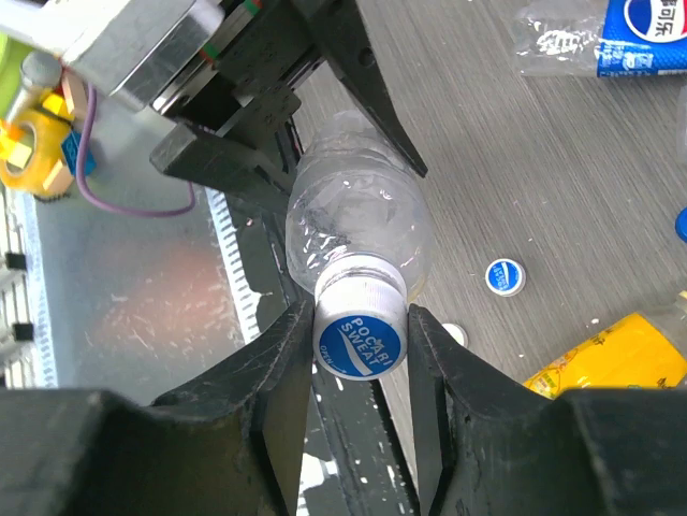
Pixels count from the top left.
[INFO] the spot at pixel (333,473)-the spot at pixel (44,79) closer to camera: spot at pixel (333,473)
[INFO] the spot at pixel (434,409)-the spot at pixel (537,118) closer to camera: spot at pixel (434,409)
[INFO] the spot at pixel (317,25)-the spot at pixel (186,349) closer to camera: spot at pixel (317,25)
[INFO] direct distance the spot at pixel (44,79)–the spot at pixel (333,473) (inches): 26.8
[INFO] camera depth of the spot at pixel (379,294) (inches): 5.5
